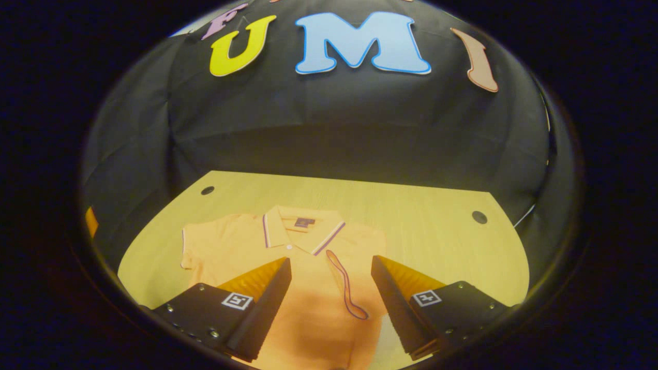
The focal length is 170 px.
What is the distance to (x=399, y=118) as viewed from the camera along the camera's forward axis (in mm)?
360

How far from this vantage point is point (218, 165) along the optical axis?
1.862 feet

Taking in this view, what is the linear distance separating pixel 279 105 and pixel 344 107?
0.186 meters

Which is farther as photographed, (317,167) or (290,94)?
(317,167)

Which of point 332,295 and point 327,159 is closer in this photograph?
point 332,295

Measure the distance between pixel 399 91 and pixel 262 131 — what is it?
414 millimetres

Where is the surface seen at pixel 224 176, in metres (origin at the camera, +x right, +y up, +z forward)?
(-0.396, 0.038, 0.533)

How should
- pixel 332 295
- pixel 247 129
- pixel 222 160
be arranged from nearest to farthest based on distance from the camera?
pixel 332 295 → pixel 247 129 → pixel 222 160

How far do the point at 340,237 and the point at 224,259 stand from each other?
0.230 m

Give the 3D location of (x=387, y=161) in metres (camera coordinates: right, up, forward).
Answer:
(0.163, 0.074, 0.435)

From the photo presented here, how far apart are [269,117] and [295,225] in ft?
1.170

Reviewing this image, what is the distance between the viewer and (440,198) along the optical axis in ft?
1.236

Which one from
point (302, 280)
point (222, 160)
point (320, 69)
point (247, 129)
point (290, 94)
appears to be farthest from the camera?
point (222, 160)

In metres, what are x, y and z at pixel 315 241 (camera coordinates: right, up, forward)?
(-0.025, -0.117, 0.282)

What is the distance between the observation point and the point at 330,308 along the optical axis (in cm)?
16.9

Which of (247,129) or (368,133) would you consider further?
(247,129)

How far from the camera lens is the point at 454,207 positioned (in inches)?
13.33

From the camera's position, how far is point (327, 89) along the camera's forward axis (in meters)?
0.360

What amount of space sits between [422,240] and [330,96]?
0.433 m

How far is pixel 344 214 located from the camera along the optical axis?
351 mm

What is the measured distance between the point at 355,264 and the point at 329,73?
48.5 centimetres

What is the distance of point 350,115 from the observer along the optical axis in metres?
0.387

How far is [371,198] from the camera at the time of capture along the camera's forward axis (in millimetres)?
399
